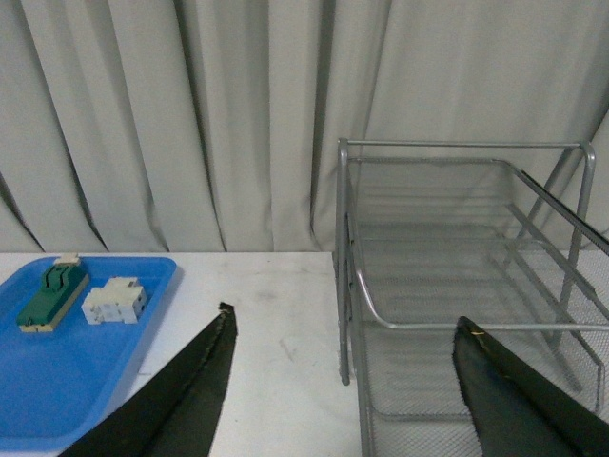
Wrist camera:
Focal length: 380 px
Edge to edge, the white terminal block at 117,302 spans 8.3 cm.
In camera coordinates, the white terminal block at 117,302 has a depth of 52.9 cm.
